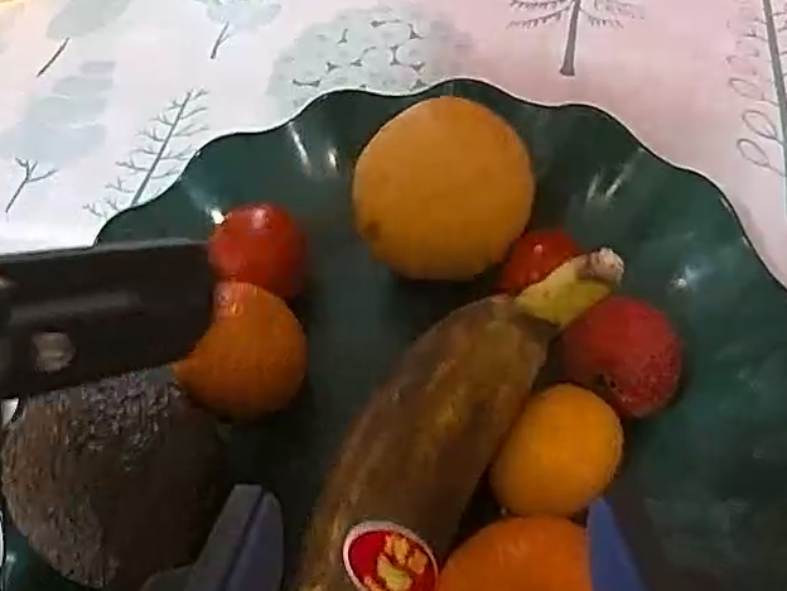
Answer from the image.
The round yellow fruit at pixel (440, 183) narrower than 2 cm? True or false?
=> False
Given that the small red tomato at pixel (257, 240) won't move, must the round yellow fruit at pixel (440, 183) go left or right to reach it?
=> Left
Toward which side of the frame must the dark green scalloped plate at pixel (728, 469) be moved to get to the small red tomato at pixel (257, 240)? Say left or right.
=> Left
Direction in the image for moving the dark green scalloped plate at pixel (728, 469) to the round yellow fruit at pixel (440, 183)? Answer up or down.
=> Up
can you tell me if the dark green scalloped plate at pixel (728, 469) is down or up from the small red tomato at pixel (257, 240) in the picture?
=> Down
